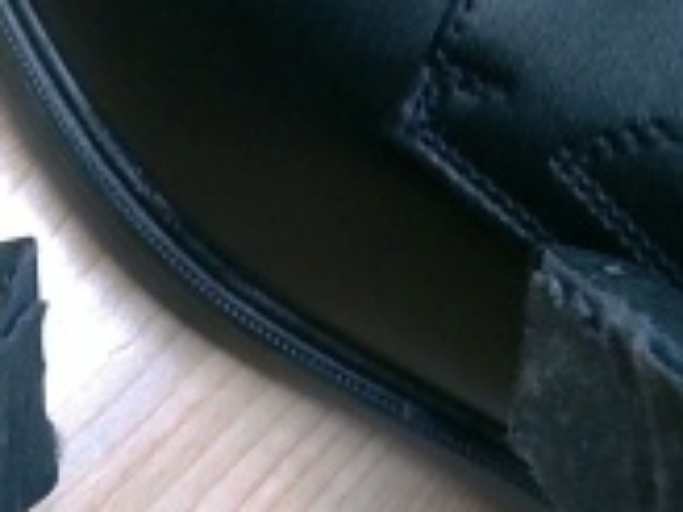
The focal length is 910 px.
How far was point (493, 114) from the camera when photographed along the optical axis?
115mm

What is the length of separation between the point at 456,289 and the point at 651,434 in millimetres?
47

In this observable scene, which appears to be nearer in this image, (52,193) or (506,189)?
(506,189)

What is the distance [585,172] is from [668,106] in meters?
0.011

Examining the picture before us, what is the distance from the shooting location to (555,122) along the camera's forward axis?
0.369 ft

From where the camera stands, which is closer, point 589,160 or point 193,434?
point 589,160

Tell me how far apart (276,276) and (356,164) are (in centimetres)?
2.7

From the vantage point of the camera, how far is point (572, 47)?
0.367 ft

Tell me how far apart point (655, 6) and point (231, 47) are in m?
0.052

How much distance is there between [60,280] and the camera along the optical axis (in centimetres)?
14.9

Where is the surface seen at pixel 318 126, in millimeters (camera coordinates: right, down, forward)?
(-4, -17, 124)

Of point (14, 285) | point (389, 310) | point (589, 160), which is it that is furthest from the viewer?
point (389, 310)

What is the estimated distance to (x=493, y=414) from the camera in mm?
138

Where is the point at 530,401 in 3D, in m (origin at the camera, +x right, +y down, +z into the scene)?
(0.020, 0.016, 0.102)

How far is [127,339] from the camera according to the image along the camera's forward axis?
5.90 inches

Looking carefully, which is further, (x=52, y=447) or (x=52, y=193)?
(x=52, y=193)

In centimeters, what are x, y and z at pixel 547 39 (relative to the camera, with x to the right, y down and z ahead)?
(2.3, -2.5, 11.3)

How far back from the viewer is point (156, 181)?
14.3 cm

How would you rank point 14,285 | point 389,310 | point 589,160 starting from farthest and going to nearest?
point 389,310 → point 589,160 → point 14,285

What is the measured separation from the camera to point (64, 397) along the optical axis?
0.141 m

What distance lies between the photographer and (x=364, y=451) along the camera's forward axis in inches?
6.33

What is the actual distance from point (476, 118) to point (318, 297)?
0.040 meters
